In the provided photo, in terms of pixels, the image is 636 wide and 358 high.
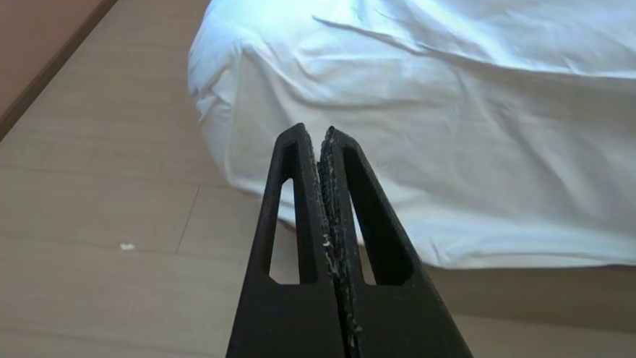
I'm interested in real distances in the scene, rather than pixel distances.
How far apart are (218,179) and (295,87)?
631mm

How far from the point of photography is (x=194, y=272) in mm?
923

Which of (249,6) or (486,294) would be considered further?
(486,294)

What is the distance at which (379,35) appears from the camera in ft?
1.613

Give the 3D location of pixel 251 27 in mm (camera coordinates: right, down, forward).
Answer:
(-75, -168, 507)

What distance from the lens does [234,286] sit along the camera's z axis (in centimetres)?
90.6

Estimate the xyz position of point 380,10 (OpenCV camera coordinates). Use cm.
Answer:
(6.4, -17.8, 49.0)

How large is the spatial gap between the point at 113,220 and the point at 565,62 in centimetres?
90.9

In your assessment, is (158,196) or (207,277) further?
(158,196)

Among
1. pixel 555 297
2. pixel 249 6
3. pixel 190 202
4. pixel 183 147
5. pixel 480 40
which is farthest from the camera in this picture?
pixel 183 147

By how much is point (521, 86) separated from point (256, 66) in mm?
275

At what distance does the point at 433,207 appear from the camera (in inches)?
23.88

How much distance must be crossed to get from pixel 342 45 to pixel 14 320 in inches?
31.09

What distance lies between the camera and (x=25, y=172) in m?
1.086

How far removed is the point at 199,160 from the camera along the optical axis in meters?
1.148

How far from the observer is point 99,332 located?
0.825m

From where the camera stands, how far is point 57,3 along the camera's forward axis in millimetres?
1366
